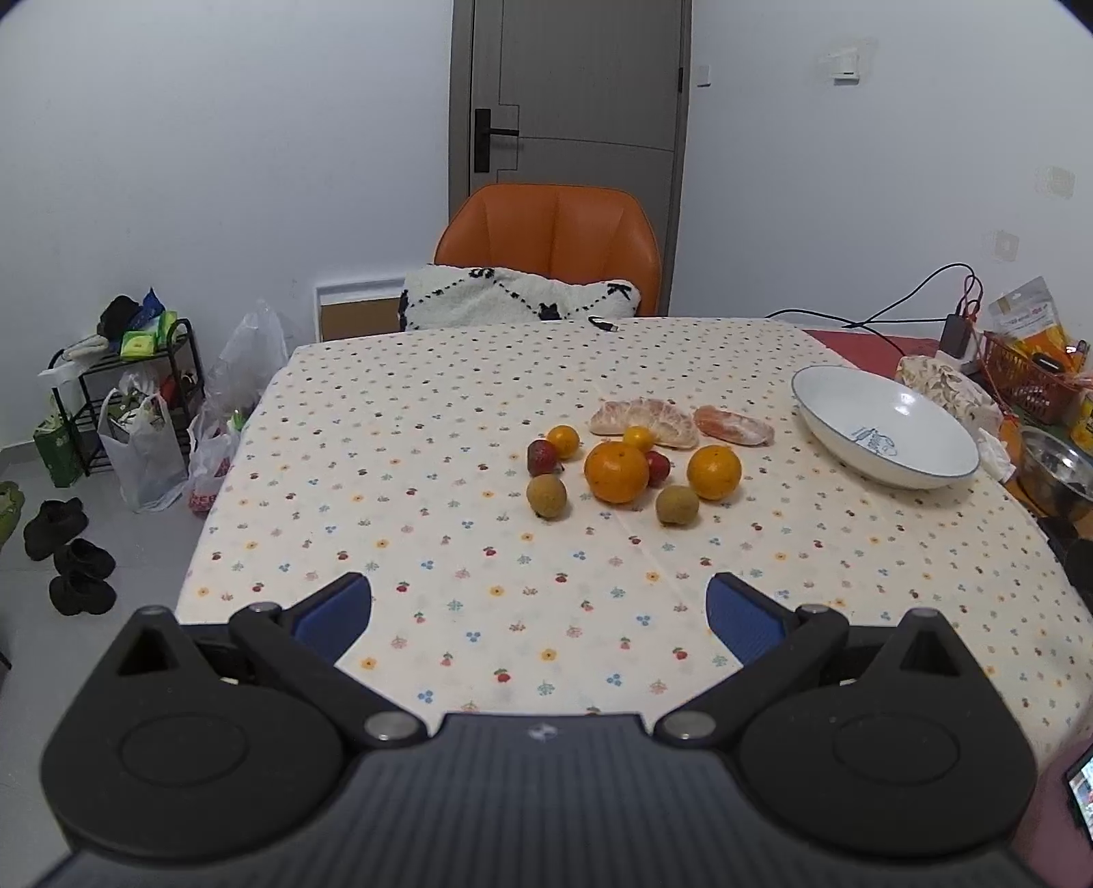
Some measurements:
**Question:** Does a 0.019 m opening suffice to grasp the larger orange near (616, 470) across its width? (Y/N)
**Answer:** N

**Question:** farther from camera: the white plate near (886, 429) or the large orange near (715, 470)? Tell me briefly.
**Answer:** The white plate, I'd say.

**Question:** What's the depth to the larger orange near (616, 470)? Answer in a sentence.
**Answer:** I'd say 0.321 m.

